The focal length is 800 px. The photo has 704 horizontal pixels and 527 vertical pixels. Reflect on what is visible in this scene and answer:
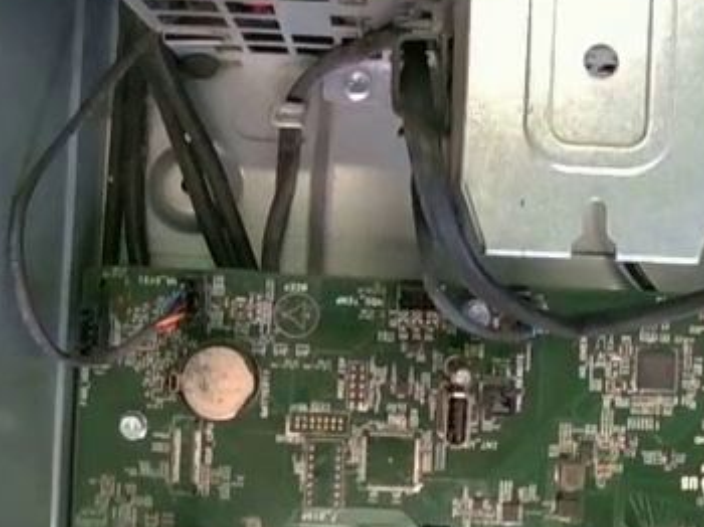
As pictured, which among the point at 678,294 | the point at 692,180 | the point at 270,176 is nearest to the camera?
the point at 692,180

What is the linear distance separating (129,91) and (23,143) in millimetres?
56

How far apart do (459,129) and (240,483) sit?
0.129 metres

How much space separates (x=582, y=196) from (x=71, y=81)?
0.140m

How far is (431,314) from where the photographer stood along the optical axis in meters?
0.224

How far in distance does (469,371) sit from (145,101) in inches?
4.88

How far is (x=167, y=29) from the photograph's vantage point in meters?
0.204

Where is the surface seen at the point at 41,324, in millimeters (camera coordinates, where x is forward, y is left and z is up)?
(190, 73, -14)

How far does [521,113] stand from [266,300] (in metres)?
0.107

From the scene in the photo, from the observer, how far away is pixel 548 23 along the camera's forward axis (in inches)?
5.55

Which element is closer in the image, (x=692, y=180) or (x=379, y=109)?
(x=692, y=180)

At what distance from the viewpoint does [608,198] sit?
142mm

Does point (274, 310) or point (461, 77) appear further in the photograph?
point (274, 310)

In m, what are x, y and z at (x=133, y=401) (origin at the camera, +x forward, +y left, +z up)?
(0.226, 0.061, -0.038)

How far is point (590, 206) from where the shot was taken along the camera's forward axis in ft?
0.467

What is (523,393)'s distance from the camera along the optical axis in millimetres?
225

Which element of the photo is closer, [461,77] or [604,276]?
[461,77]

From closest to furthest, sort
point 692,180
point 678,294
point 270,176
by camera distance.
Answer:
point 692,180 < point 678,294 < point 270,176

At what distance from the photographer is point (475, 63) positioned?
0.464 ft

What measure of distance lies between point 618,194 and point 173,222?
0.463 ft

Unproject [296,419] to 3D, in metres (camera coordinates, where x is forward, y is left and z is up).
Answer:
(0.226, 0.015, -0.043)

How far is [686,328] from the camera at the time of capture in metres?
0.225

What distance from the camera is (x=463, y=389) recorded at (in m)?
0.218
